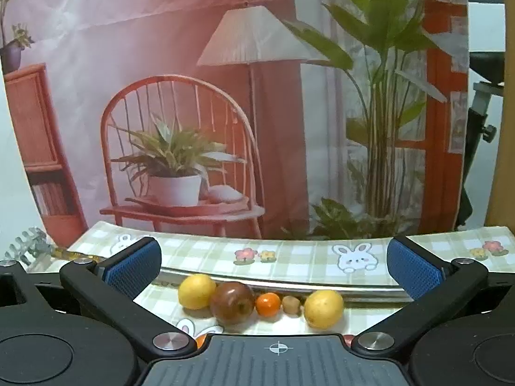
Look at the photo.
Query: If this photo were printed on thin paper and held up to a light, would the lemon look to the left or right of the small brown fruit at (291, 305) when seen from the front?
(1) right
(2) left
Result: (2)
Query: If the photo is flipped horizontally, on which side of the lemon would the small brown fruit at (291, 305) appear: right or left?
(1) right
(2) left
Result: (2)
